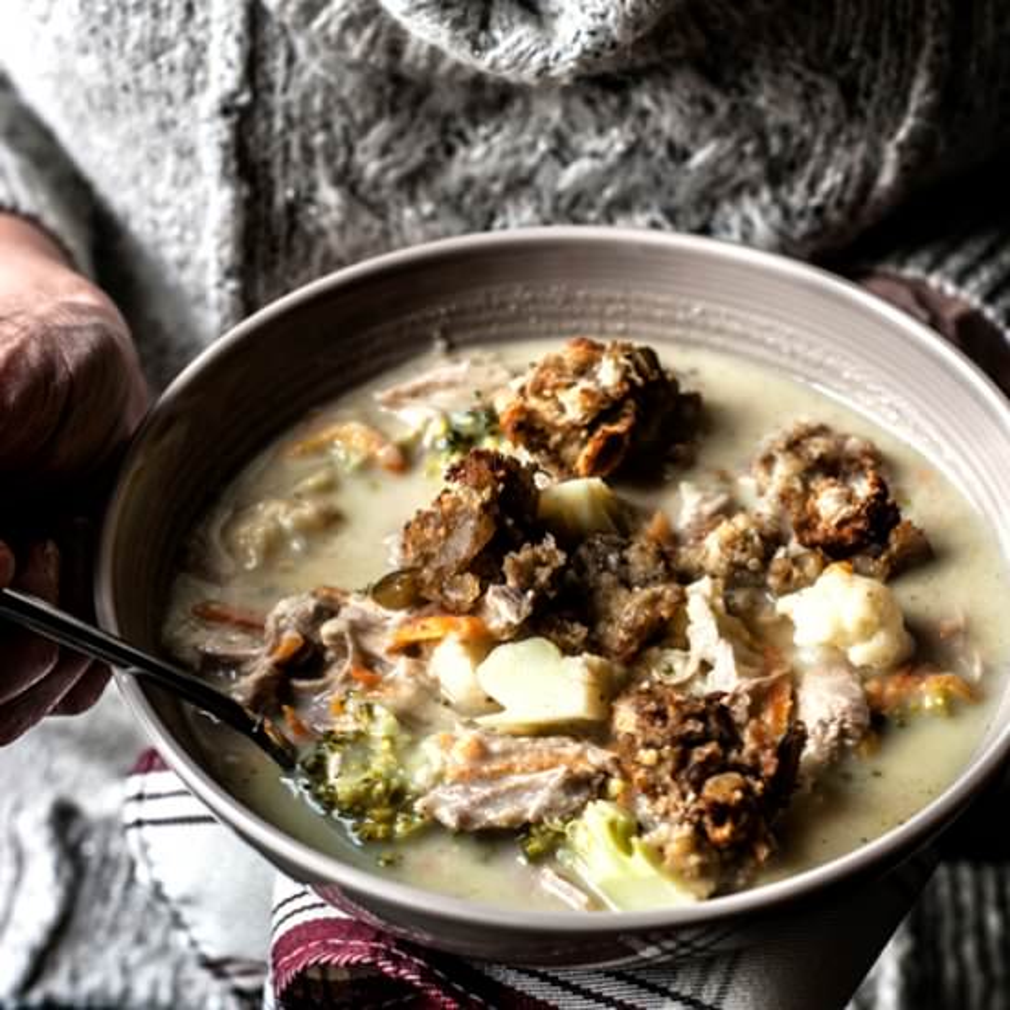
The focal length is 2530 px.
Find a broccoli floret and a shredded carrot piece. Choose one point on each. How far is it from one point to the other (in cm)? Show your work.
Broccoli floret: pixel (619, 860), depth ≈ 43.5 cm
Shredded carrot piece: pixel (353, 445), depth ≈ 53.0 cm
Difference across the image ≈ 9.0 cm
Depth difference = 53.0 − 43.5 = 9.5 cm
Total distance = √(difference across the image² + depth difference²) = √(9.0² + 9.5²) = 13.1 cm
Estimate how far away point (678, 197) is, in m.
0.60
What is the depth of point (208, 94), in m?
0.59
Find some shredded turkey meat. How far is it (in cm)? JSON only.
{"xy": [513, 781], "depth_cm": 44.9}
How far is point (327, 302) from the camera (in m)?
0.54
